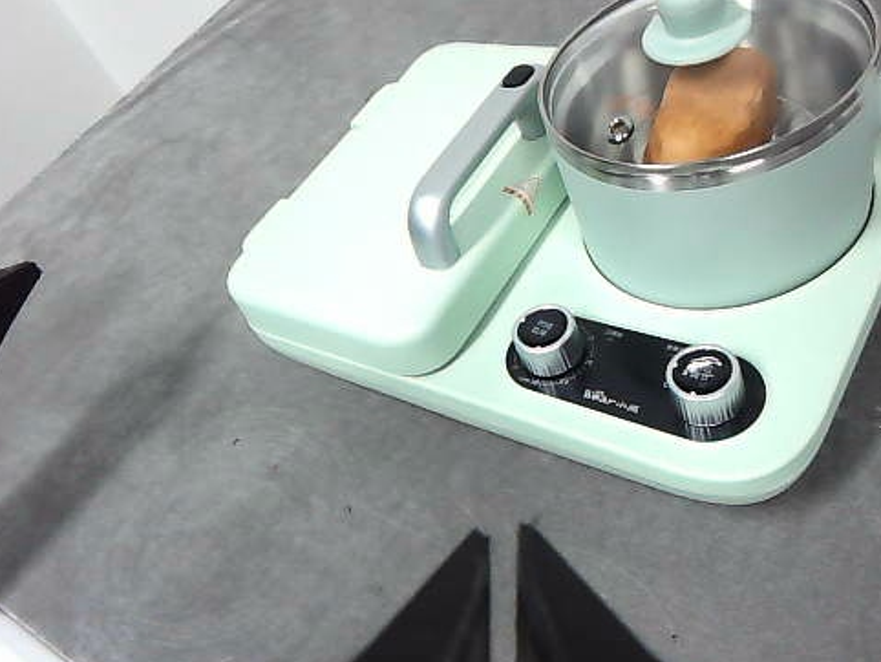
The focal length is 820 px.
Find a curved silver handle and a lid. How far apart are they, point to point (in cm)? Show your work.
Curved silver handle: pixel (510, 105), depth ≈ 45.2 cm
Lid: pixel (816, 24), depth ≈ 39.8 cm
Offset in the image plane ≈ 14.7 cm
Depth offset = 45.2 - 39.8 = 5.4 cm
Total distance = sqrt(offset in the image plane^2 + depth offset^2) = sqrt(14.7^2 + 5.4^2) = 15.7 cm
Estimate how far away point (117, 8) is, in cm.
135.8
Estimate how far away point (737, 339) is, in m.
0.397
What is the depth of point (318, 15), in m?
0.891
